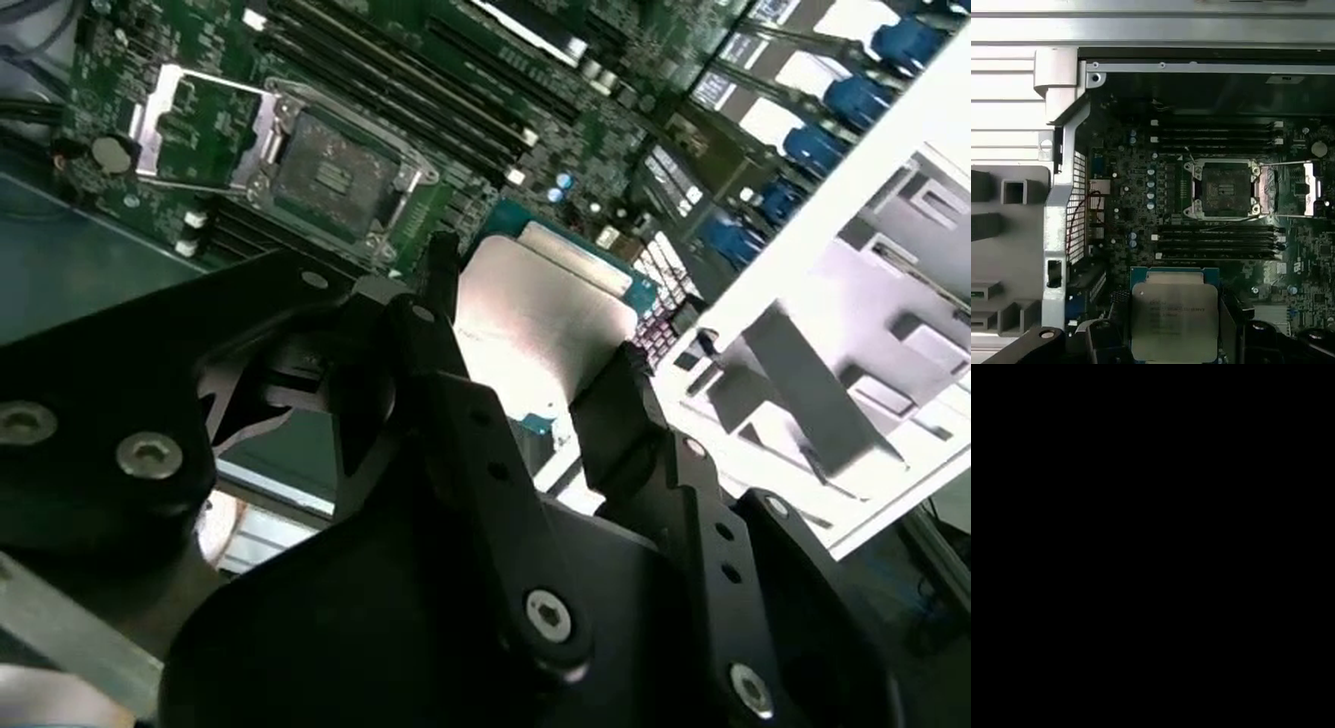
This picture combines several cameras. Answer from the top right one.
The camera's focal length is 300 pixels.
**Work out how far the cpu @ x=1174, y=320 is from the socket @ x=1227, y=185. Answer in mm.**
roughly 240mm

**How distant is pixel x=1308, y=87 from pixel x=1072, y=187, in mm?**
roughly 230mm

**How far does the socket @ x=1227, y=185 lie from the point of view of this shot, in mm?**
roughly 364mm

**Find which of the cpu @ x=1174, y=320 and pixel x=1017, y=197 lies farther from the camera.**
pixel x=1017, y=197

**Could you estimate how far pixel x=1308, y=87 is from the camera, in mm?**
roughly 276mm

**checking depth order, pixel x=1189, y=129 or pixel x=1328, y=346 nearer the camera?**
pixel x=1328, y=346

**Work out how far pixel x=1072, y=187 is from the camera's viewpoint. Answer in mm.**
roughly 231mm

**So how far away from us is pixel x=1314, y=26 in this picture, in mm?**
roughly 391mm

